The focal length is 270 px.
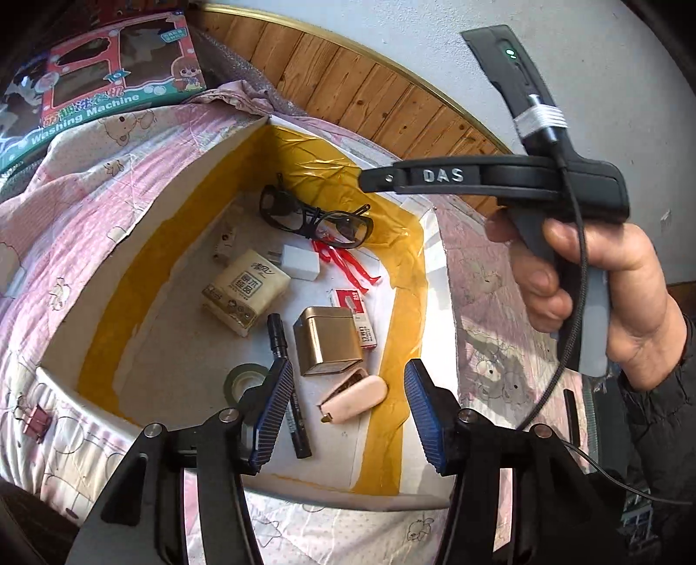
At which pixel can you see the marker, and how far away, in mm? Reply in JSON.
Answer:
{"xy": [298, 429], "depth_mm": 206}

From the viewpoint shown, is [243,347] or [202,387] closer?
[202,387]

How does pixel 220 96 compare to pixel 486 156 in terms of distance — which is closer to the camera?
pixel 486 156

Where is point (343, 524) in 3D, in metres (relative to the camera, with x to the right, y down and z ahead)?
(-0.004, 0.208, 0.175)

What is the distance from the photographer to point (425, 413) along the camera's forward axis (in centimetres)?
8.5

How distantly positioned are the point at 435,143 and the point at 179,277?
0.635 metres

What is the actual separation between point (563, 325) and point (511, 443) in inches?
4.25

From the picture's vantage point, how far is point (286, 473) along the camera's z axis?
0.185 metres

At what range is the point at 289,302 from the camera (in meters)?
0.277

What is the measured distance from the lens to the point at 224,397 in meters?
0.196

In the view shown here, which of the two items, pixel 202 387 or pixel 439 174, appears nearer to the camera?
pixel 439 174

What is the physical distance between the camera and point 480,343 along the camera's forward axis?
409 millimetres

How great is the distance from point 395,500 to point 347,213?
0.297 metres

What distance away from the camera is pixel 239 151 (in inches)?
8.95

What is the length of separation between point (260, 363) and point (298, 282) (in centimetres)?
10.5

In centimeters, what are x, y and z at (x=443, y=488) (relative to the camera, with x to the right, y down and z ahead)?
(5.6, 11.5, 12.0)

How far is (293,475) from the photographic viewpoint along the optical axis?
0.187 m

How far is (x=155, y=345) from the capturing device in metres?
0.184
